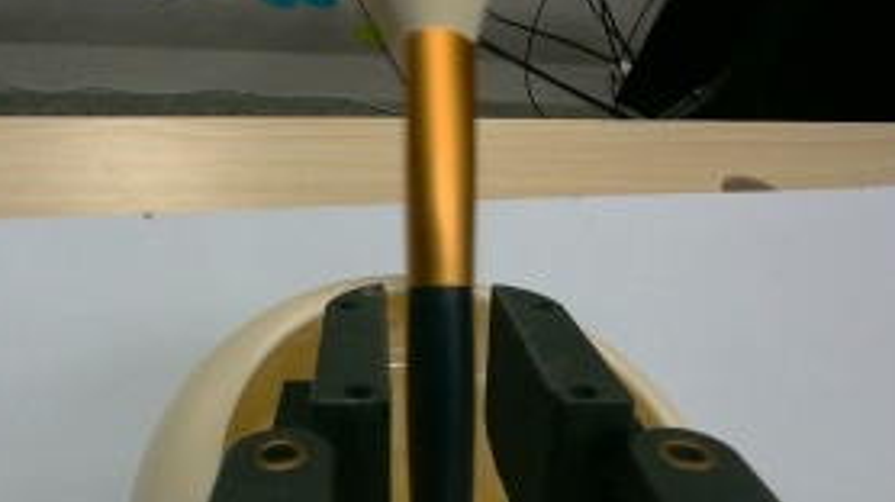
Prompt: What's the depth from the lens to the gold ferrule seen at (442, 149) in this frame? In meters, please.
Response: 0.087 m.

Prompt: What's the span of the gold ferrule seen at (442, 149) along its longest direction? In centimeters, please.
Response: 3.2 cm.

